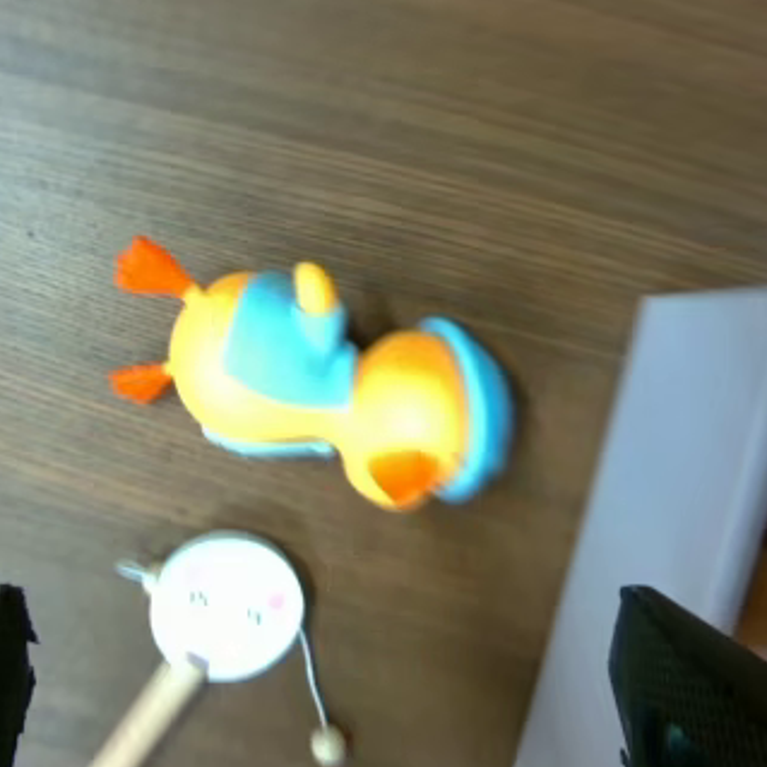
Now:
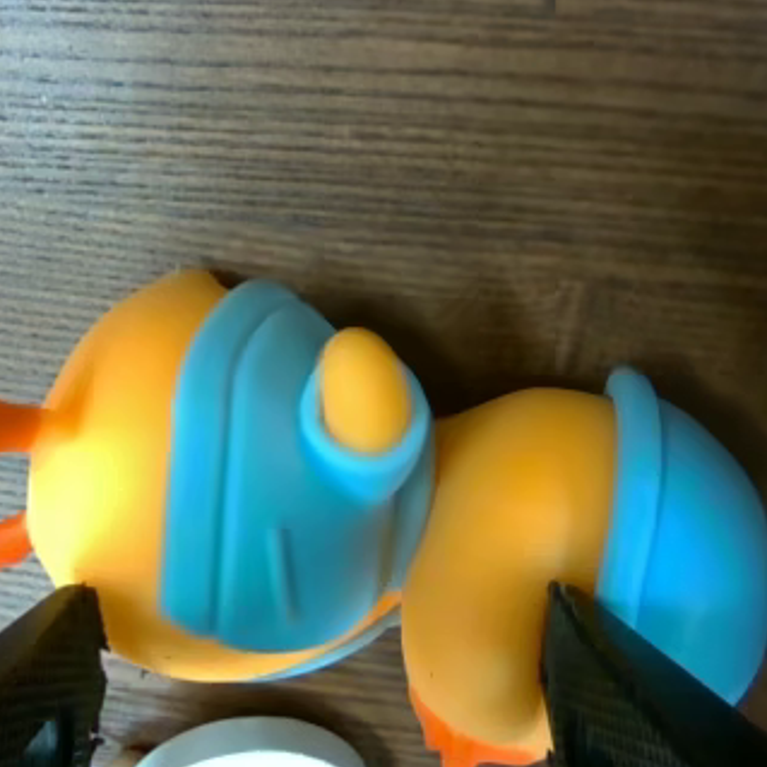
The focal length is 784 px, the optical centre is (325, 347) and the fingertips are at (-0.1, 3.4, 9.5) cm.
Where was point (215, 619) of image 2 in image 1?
[247, 374]
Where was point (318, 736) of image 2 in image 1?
[274, 545]
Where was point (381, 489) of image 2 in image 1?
[320, 339]
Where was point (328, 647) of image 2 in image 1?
[298, 418]
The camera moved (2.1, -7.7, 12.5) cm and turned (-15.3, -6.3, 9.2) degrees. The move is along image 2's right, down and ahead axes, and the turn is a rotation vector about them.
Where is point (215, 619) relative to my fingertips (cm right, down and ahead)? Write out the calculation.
In image 1: (247, 374)
Lens distortion: small
With the camera's turn undone = (247, 374) rotated by (15.3, 6.3, -9.2) degrees = (321, 168)
Shift in y = 168 - 619 = -451 px
Pixels from centre = 168 - 347 = -179 px
Depth = (focal length · move down - pixels from centre · move ahead) / shift = (784 · (-7.7) - (-179) · 12.5) / (-451) = (-6036.8 - (-2237.5)) / (-451) = -3799.3 / (-451) = 8.4 cm
Right of the camera = (x - centre x) · depth / focal length = (215 - 325) · 8.4 / 784 = -1.2 cm
Down from the camera = (y - centre y) · depth / focal length = (619 - 347) · 8.4 / 784 = 2.9 cm
From the fingertips = (right, down, depth) - fingertips = (-1.2, 2.9, 8.4) - (-0.1, 3.4, 9.5) = (-1.1, -0.5, -1.1) cm
Between the fingers? yes
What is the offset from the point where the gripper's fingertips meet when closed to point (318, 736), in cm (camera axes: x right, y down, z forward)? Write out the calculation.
In image 1: (274, 545)
Lens distortion: small
With the camera's turn undone = (274, 545) rotated by (15.3, 6.3, -9.2) degrees = (375, 331)
Shift in y = 331 - 736 = -405 px
Pixels from centre = 331 - 347 = -16 px
Depth = (focal length · move down - pixels from centre · move ahead) / shift = (784 · (-7.7) - (-16) · 12.5) / (-405) = (-6036.8 - (-200)) / (-405) = -5836.8 / (-405) = 14.4 cm
Right of the camera = (x - centre x) · depth / focal length = (318 - 325) · 14.4 / 784 = -0.1 cm
Down from the camera = (y - centre y) · depth / focal length = (736 - 347) · 14.4 / 784 = 7.1 cm
From the fingertips = (right, down, depth) - fingertips = (-0.1, 7.1, 14.4) - (-0.1, 3.4, 9.5) = (0.0, 3.7, 4.9) cm
Between the fingers? no
